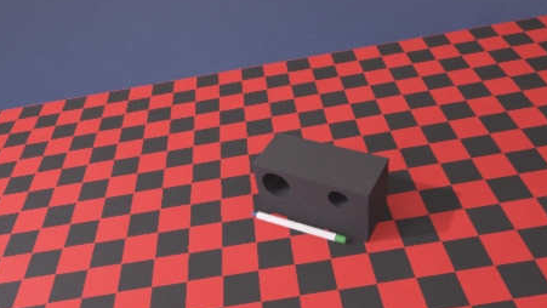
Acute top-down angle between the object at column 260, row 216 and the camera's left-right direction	27°
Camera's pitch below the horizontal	40°
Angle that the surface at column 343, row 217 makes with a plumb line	0°
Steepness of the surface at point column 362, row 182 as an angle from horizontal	0°
